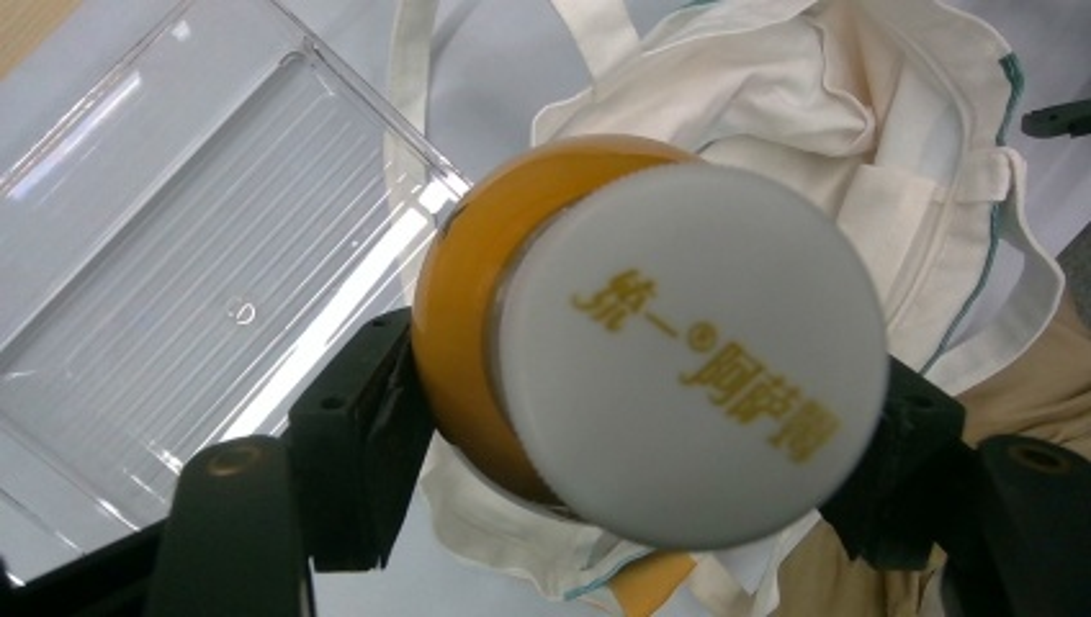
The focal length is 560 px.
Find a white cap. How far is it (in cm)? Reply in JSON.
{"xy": [690, 345], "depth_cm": 5.4}
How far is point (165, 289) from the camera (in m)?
0.299
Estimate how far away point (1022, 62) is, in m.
0.334
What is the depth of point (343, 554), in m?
0.072
